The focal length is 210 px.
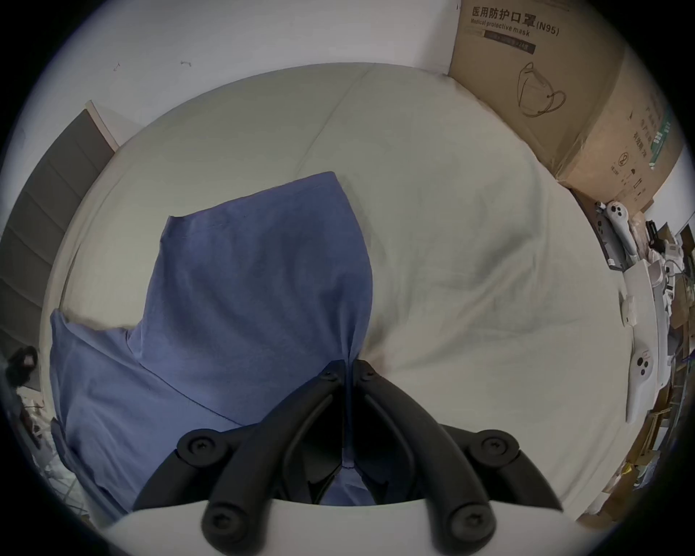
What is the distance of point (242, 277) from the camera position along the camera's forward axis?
0.127 metres

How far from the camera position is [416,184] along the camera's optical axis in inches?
6.35

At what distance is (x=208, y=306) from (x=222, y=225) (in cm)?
6.4

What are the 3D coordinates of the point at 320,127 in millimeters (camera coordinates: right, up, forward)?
(-32, 180, 202)

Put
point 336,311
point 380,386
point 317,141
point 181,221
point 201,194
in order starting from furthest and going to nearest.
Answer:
point 317,141, point 201,194, point 181,221, point 336,311, point 380,386

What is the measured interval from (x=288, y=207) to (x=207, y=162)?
0.538 ft

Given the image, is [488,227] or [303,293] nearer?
[303,293]

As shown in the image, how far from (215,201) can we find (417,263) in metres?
0.184

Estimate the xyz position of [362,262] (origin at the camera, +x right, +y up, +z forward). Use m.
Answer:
(0.010, 0.010, 0.130)

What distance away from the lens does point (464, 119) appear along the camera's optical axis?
232 mm

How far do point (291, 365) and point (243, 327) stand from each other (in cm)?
3.9

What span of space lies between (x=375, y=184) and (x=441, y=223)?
6.3 cm

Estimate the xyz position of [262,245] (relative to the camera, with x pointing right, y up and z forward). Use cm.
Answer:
(-5.9, 2.3, 13.4)

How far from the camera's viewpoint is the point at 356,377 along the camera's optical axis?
3.38 inches

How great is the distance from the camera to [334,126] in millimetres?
203

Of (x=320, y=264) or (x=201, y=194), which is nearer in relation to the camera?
(x=320, y=264)

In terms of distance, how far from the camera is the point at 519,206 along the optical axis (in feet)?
0.517

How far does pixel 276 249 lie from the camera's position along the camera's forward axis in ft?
0.441

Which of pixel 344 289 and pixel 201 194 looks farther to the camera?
pixel 201 194

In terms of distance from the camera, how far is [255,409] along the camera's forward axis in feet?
0.333

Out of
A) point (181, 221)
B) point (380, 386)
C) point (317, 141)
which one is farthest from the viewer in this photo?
point (317, 141)

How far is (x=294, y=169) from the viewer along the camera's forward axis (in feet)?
0.560

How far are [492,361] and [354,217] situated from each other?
0.138m
